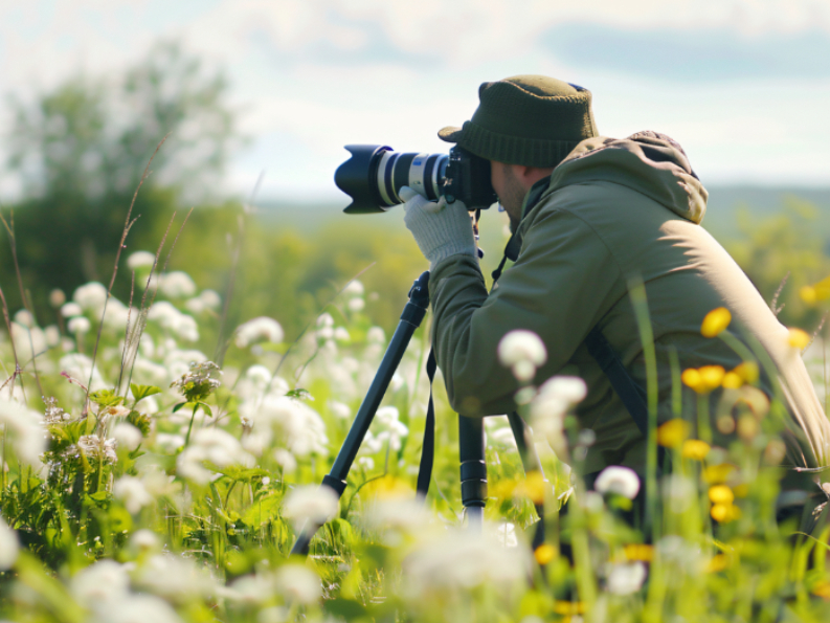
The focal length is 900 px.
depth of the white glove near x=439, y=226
Around 5.2 feet.

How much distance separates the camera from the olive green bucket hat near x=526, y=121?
Around 5.2 feet.

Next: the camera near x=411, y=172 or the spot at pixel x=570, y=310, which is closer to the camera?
The spot at pixel x=570, y=310.

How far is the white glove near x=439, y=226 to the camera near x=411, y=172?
Around 0.5 feet.

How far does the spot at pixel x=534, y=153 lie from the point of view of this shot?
Around 5.2 feet.

